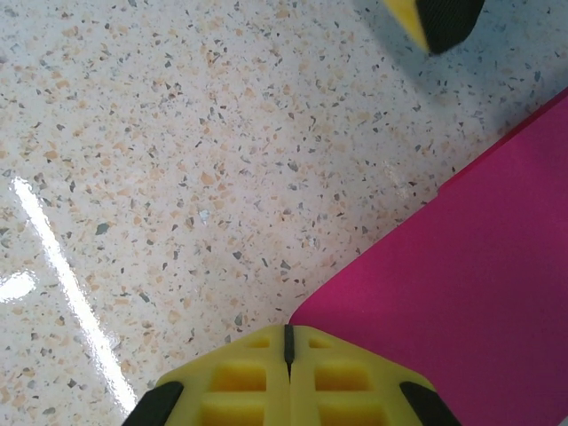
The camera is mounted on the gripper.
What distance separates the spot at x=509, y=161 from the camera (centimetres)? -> 13
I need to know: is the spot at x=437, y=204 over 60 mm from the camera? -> yes
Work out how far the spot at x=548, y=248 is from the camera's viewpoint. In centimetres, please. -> 13
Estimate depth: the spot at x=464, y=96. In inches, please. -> 6
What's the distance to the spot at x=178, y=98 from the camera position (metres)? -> 0.13
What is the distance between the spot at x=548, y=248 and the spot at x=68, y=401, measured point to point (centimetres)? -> 18
